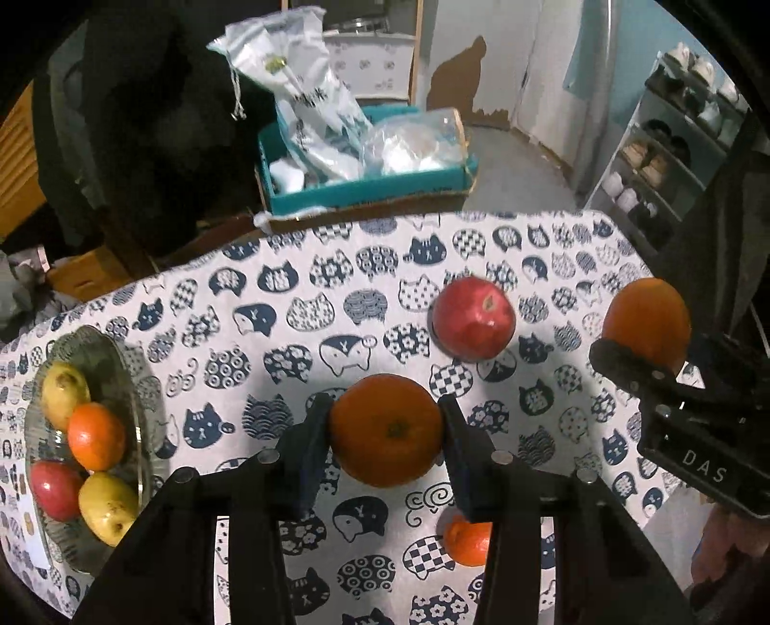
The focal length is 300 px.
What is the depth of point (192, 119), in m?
0.339
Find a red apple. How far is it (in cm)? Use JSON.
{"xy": [474, 318], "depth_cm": 21.4}
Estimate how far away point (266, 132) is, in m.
0.440
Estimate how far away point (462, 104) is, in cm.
126.2
